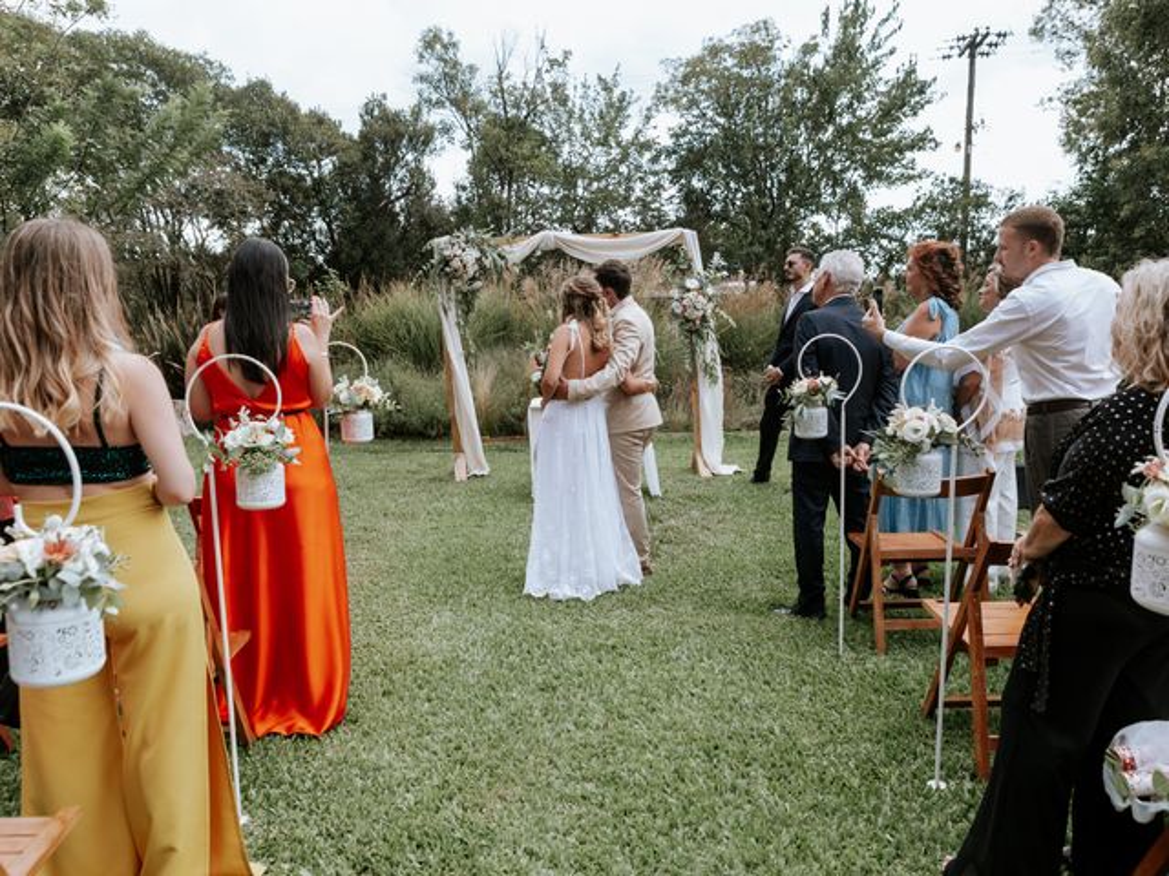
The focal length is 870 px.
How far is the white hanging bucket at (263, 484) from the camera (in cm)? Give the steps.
Endpoints: (234, 486), (286, 486)
Physical span ≈ 19.6 cm
Apparent span = 286 - 234 = 52 px
Distance = focal length · physical span / apparent span = 870 · 19.6 / 52 = 327.9 cm
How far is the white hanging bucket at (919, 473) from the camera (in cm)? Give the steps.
Endpoints: (889, 477), (943, 476)
Physical span ≈ 23.9 cm
Apparent span = √((943 - 889)² + (477 - 476)²) = 54 px
Distance = focal length · physical span / apparent span = 870 · 23.9 / 54 = 385.1 cm
